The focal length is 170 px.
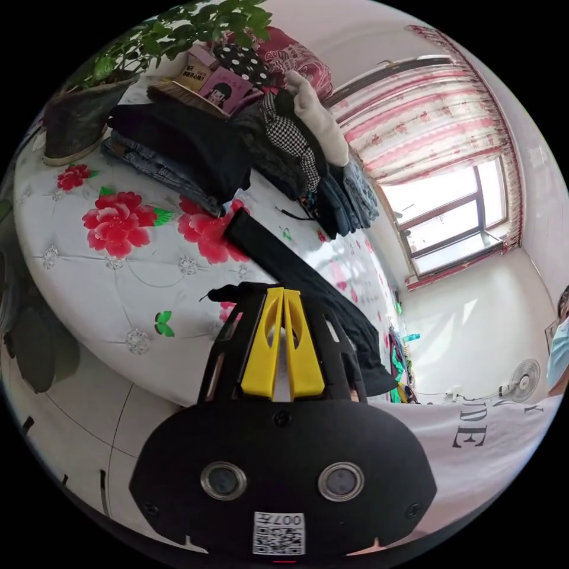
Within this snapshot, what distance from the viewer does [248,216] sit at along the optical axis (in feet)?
1.254

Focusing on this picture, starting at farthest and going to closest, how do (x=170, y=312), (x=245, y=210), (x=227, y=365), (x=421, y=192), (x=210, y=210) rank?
1. (x=421, y=192)
2. (x=245, y=210)
3. (x=210, y=210)
4. (x=170, y=312)
5. (x=227, y=365)

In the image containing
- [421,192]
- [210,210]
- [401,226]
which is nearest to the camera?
[210,210]

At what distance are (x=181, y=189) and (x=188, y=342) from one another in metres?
0.286

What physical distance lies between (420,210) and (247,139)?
7.865 ft

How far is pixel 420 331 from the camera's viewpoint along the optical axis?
1875 millimetres

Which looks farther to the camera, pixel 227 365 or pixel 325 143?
pixel 325 143

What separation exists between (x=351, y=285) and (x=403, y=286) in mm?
2213

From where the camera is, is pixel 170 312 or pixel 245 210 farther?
pixel 245 210

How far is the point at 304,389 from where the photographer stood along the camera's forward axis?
0.060 m

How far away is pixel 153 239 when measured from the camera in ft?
0.706

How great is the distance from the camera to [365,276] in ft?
3.692

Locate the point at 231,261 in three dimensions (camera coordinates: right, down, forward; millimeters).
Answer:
(-109, -55, 323)

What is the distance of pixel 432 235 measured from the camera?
6.039 ft

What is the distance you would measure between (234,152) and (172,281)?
0.309 m

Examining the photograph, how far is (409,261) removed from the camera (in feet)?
6.874

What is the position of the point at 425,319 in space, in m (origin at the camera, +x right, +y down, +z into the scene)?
(2.029, 0.445, 1.899)

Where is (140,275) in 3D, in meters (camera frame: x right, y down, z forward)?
(-0.210, -0.019, 0.187)

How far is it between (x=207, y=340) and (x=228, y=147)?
0.386 metres

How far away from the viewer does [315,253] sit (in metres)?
0.613

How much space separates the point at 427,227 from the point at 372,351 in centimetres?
228.4

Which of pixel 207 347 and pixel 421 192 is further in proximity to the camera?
pixel 421 192

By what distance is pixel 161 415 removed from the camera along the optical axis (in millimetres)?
138
